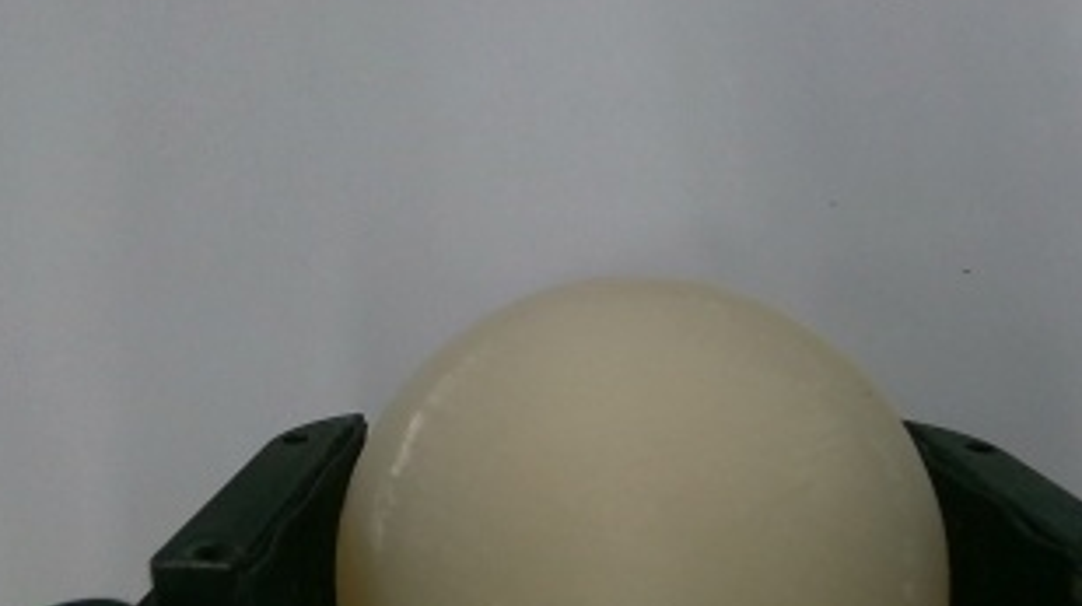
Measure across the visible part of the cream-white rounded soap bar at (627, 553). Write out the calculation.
Physical size ≈ 5.9 cm
Opposite edges: (341, 553), (943, 553)
Size in pixels = 943 − 341 = 602 px
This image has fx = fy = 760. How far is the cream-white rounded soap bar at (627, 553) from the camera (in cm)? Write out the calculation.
Depth = focal length × physical size / size in pixels = 760 × 5.9 / 602 = 7.4 cm
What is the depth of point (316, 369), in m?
0.115
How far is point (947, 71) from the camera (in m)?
0.114
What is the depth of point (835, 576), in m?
0.070
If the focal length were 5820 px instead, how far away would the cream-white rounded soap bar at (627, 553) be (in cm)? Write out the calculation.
Depth = focal length × physical size / size in pixels = 5820 × 5.9 / 602 = 57.0 cm
